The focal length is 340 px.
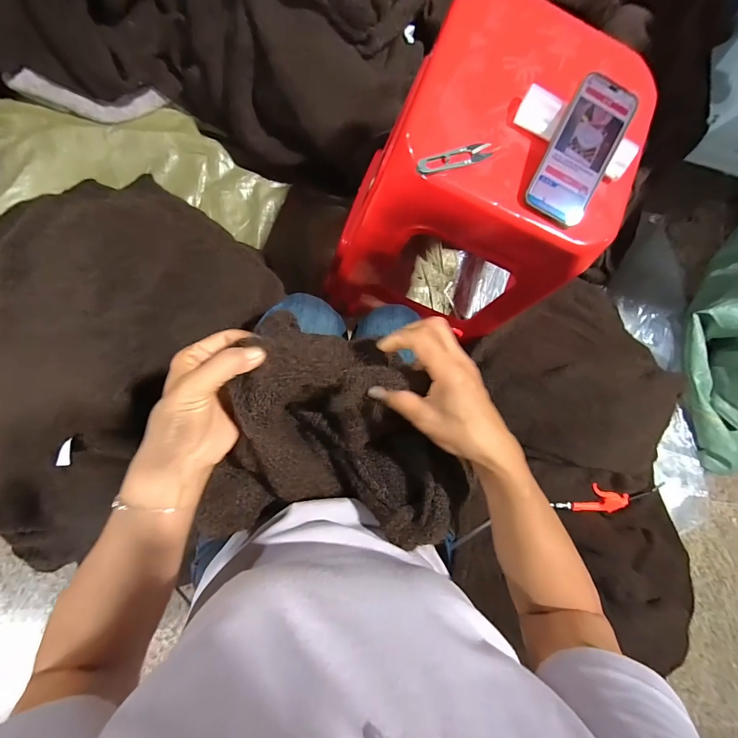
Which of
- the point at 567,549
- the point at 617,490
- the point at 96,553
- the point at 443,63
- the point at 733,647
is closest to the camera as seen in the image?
the point at 96,553

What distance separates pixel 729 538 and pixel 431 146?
143.4cm

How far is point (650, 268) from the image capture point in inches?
42.25

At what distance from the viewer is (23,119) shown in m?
0.81

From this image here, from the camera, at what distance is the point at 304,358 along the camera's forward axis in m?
0.28

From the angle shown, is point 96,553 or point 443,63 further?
point 443,63

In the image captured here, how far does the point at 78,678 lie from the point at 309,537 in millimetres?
189

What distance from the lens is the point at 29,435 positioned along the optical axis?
0.43m

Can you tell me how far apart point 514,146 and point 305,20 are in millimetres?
521

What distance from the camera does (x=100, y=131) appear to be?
801 mm

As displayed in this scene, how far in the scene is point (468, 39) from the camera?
426 mm

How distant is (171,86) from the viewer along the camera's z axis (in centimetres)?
81.3

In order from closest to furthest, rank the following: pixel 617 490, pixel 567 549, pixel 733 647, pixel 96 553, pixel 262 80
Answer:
pixel 96 553 < pixel 567 549 < pixel 262 80 < pixel 617 490 < pixel 733 647

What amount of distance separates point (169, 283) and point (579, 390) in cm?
71.4

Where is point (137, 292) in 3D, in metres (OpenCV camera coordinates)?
(-0.298, -0.098, 0.442)

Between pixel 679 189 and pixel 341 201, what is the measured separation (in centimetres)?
102.5

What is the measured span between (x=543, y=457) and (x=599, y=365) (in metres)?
0.21

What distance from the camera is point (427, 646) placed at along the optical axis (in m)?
0.22

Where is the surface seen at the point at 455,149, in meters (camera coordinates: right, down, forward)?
(0.102, -0.260, 0.406)

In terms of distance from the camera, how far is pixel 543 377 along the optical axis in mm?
686

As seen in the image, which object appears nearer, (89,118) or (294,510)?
(294,510)

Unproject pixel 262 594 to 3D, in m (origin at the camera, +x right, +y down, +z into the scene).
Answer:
(-0.071, 0.151, 0.229)
